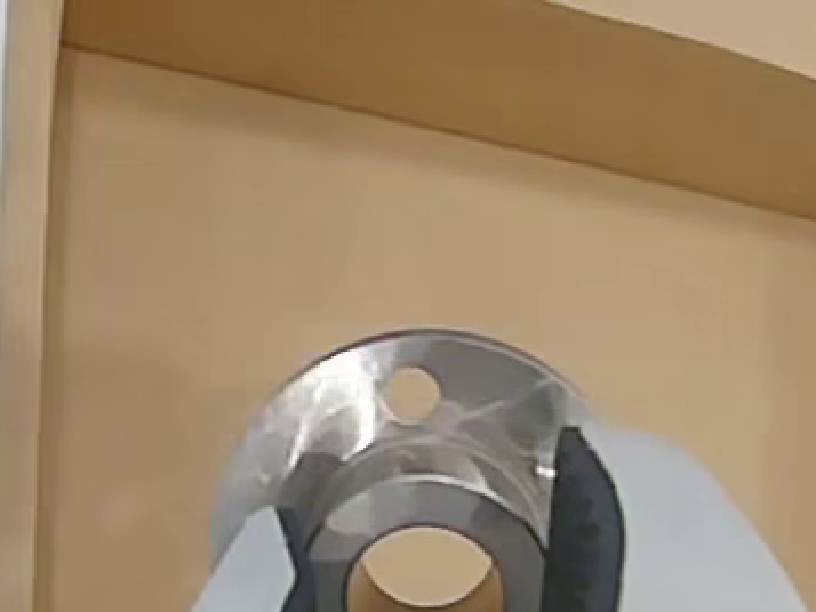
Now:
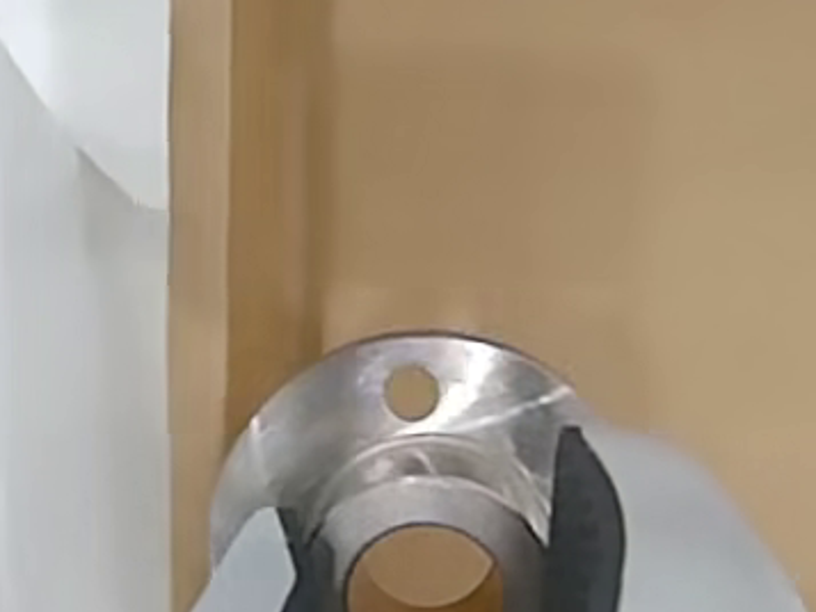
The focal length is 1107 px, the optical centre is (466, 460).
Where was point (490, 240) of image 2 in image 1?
[176, 449]
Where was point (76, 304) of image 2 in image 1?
out of view
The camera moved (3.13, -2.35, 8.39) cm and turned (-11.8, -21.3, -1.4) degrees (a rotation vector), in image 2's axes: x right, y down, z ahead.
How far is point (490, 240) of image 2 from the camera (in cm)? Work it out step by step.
Same point in image 1: (176, 449)
Lens distortion: small
Corrected for the turn = (176, 449) rotated by (11.8, 21.3, 1.4) degrees = (597, 216)
Disparity in x = 597 − 490 = 107 px
Pixels from centre = 597 − 466 = 131 px
Depth = (focal length × move right − pixels from centre × move ahead) / disparity = (1107 × 3.13 − 131 × 8.39) / 107 = (3464.91 − 1099.09) / 107 = 2365.82 / 107 = 22.1 cm
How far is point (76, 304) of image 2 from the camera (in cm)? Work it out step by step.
Same point in image 1: out of view, so can't triangulate
Depth ≈ 21.6 cm
